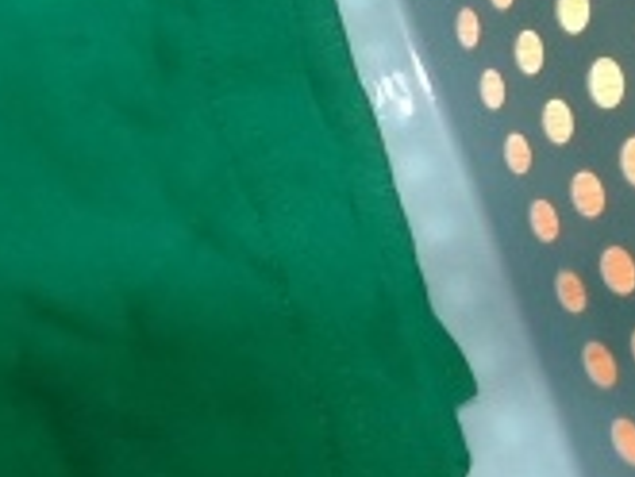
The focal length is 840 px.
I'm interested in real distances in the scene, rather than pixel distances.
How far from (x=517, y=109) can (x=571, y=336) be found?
4.7cm

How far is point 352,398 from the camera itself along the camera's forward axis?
0.152m

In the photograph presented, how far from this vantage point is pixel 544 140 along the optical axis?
0.173 m

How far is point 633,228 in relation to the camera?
0.156 m

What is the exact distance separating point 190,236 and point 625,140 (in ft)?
0.256

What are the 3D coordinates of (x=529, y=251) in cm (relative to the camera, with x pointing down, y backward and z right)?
(0.3, -18.5, 4.3)

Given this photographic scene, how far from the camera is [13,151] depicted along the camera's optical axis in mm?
153

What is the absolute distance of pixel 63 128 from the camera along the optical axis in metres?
0.157

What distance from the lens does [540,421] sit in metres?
0.189

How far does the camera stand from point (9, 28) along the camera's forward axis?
16.1 centimetres

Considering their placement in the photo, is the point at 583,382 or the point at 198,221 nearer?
the point at 198,221

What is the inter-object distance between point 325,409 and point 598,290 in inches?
2.28

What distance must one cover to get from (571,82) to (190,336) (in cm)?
8.4

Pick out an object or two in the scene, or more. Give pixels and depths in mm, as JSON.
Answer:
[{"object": "green cloth", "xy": [86, 225], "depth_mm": 152}, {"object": "basket", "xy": [602, 86], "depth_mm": 155}]

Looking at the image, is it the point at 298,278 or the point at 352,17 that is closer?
the point at 298,278

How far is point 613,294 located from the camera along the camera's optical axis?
0.538 feet

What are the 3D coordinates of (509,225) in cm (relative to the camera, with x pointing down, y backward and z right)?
(-0.3, -18.9, 4.0)
